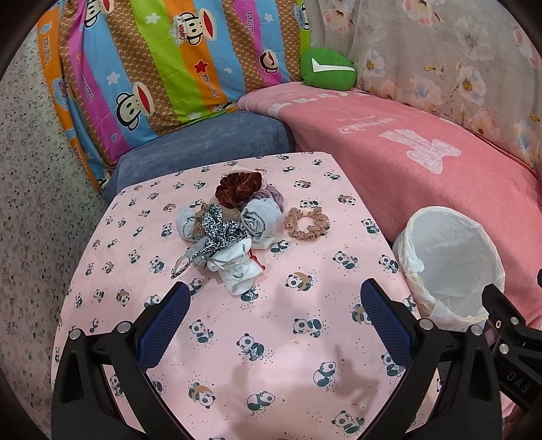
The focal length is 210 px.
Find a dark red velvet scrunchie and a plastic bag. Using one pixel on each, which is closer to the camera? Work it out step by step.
Dark red velvet scrunchie: at (236, 188), depth ≈ 32.6 cm
Plastic bag: at (444, 253), depth ≈ 36.4 cm
Comparison: 32.6 < 36.4
Closer: dark red velvet scrunchie
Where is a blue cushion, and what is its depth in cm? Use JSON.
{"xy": [236, 135], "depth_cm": 74.3}
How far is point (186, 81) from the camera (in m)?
0.737
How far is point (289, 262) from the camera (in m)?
0.304
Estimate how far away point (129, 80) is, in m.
0.570
